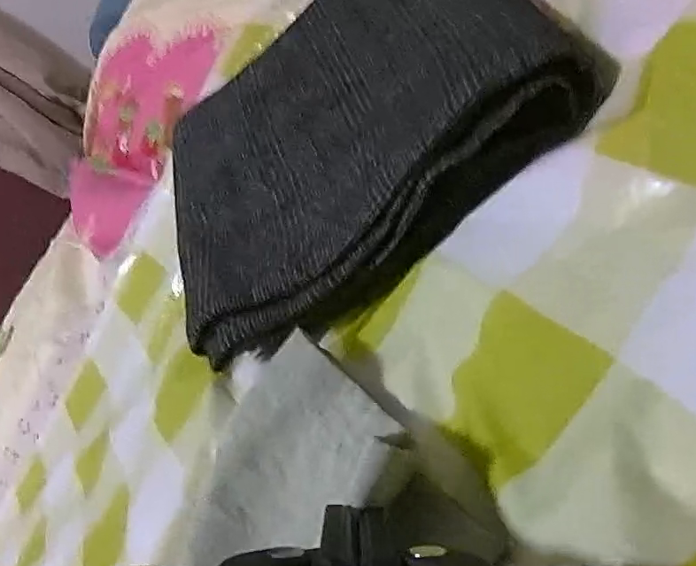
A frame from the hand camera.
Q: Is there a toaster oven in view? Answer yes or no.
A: No.
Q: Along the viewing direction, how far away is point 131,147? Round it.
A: Roughly 28 in.
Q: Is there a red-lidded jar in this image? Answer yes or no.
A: No.
